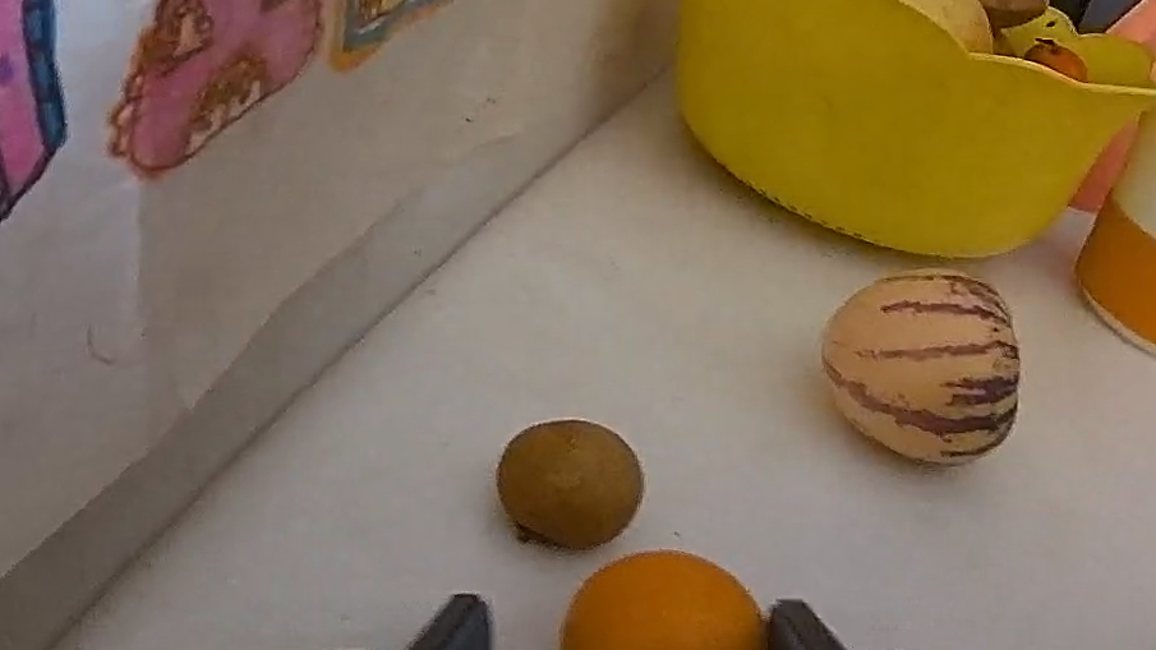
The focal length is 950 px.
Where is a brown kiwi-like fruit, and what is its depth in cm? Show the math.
Position in the image: (569, 484)
Edges: (496, 485), (644, 485)
Size in the image = 644 - 496 = 148 px
Actual size ~ 3.0 cm
Depth = focal length * actual size / size in the image = 950 * 3.0 / 148 = 19.3 cm
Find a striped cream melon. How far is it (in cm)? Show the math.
Position in the image: (922, 367)
Edges: (821, 367), (1021, 367)
Size in the image = 1021 - 821 = 200 px
Actual size ~ 5.2 cm
Depth = focal length * actual size / size in the image = 950 * 5.2 / 200 = 24.7 cm
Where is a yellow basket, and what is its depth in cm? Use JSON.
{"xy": [856, 124], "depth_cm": 29.4}
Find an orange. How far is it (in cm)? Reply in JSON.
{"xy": [664, 644], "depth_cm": 14.8}
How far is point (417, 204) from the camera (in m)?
0.235
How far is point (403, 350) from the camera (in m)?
0.231
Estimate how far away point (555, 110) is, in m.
0.314
